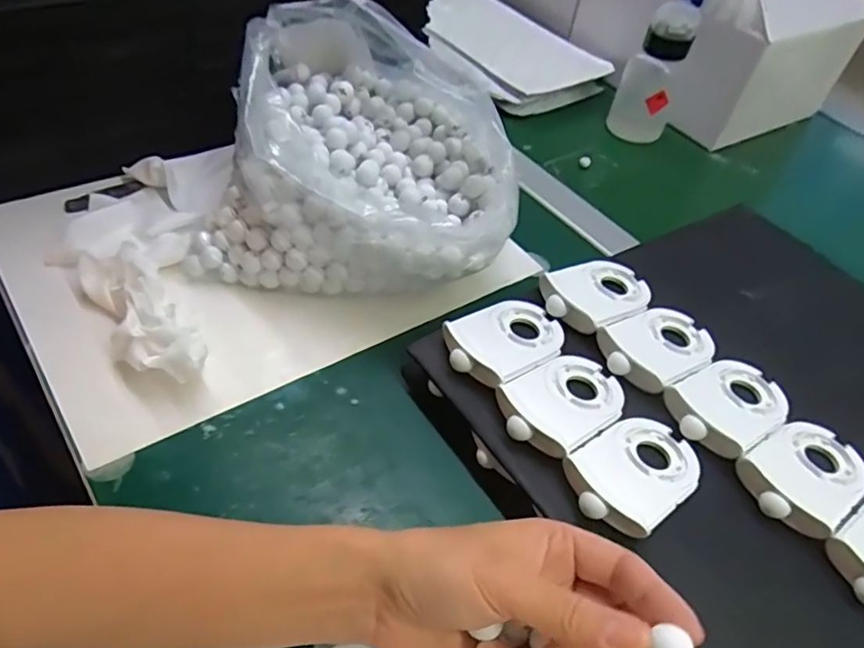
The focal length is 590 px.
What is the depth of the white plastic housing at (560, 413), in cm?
36.7
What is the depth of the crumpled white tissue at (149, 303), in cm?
39.5
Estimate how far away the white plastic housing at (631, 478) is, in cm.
34.1
